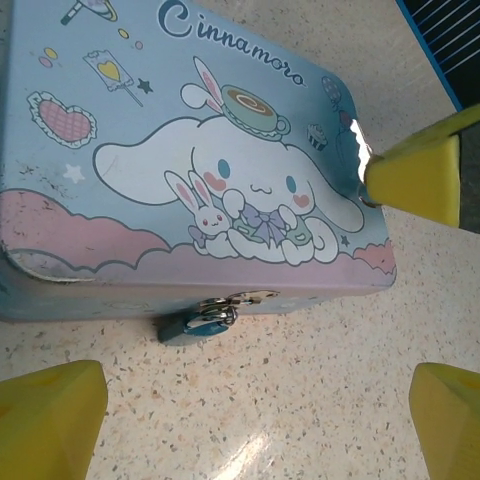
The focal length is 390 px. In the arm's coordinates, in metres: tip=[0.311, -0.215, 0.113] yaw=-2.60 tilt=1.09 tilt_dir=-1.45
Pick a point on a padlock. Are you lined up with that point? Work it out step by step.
Padlock: at (197, 322)
Going straight down, the gripper lands at: (113, 405)
Error right in the picture ~ 0.020 m
Error up in the picture ~ 0.032 m
Picture right, in the arm's axes = (cos(yaw), sin(yaw)) = (cos(-2.60), sin(-2.60)) = (-0.857, -0.516)
Picture up, in the arm's axes = (-sin(yaw), cos(yaw)) = (0.516, -0.857)
Move = error right * picture right + error up * picture up = 0.020 * (-0.857, -0.516) + 0.032 * (0.516, -0.857) = (-0.001, -0.038) m
Goal = tip + move = (0.311, -0.215) + (-0.001, -0.038) = (0.310, -0.253) m
Distance to move = sqrt((-0.001)**2 + (-0.038)**2) = 0.038 m
Lined up (within 0.02 m)? 0.038 >= 0.02, so no
